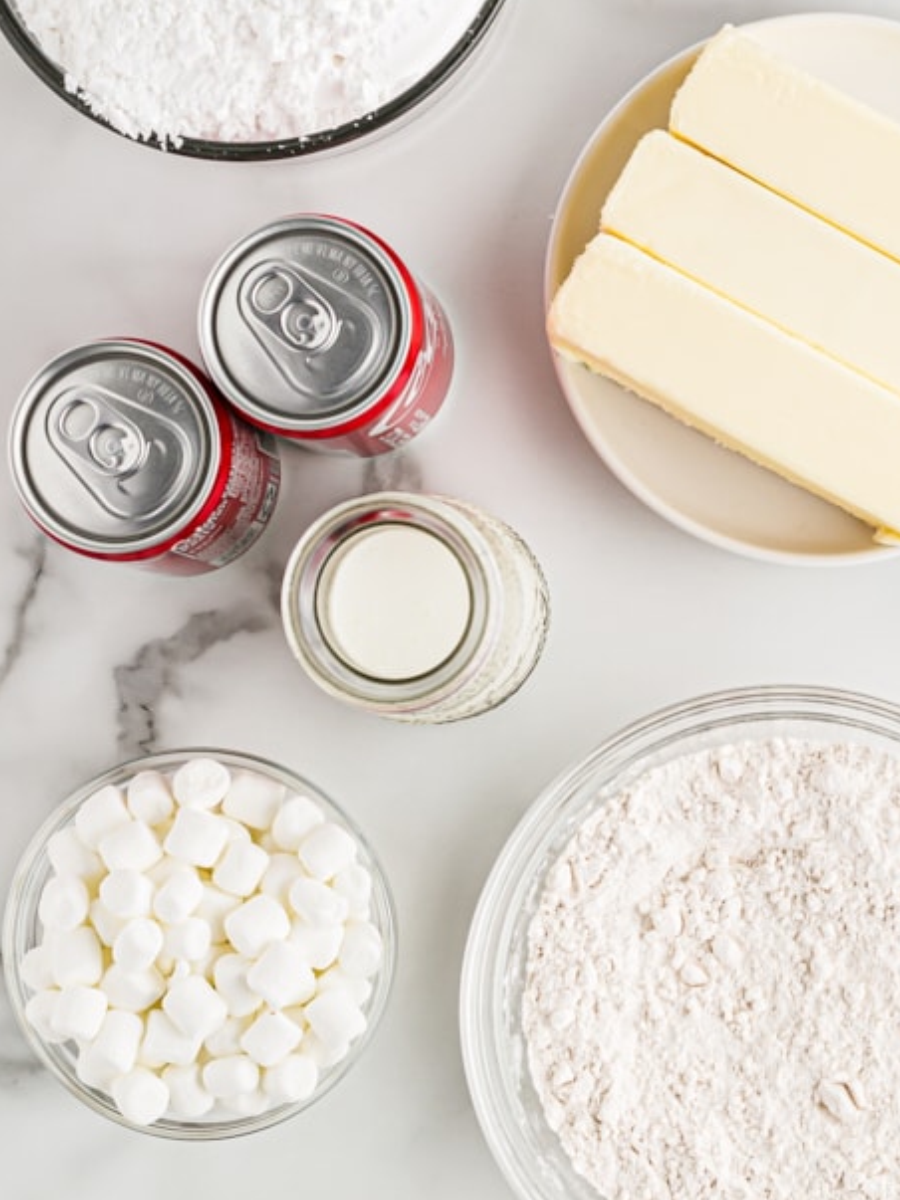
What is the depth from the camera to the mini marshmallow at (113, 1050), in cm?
84.5
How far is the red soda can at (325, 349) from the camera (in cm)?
83.3
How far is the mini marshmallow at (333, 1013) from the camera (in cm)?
85.4
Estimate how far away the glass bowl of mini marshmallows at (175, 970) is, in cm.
85.3
